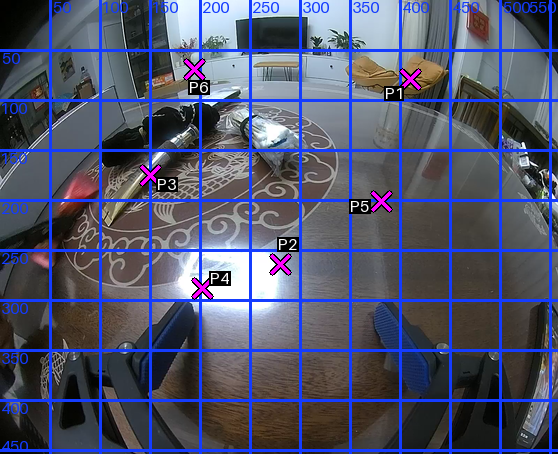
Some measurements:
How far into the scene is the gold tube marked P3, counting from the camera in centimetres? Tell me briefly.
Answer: 17.2 cm from the camera.
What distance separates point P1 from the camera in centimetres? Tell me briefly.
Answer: Around 114.0 cm.
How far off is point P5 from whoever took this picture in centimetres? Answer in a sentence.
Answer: That's 15.7 cm.
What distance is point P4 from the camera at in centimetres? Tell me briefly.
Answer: Somewhere near 11.6 cm.
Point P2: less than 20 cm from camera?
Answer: yes
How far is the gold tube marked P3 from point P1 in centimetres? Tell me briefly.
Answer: About 196.3 cm, straight-line.
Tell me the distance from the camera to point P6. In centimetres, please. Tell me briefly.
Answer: 191.0 cm from the camera.
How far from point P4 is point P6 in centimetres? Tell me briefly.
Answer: 302.6 cm or so.
